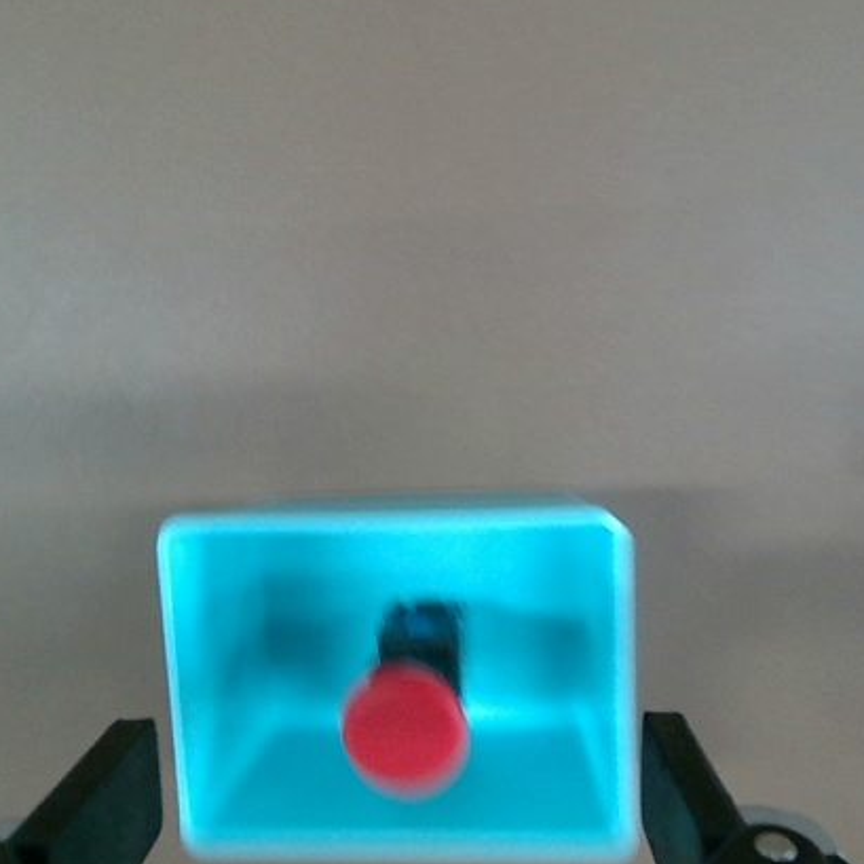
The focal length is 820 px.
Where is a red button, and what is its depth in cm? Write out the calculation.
Location: (404, 727)
Opposite edges: (361, 686), (453, 779)
Size in the image = sqrt((453 - 361)^2 + (779 - 686)^2) = 131 px
Actual size ≈ 3.9 cm
Depth = focal length * actual size / size in the image = 820 * 3.9 / 131 = 24.4 cm
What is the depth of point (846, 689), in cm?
30.9
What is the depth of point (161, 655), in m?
0.329
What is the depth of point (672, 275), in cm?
29.9
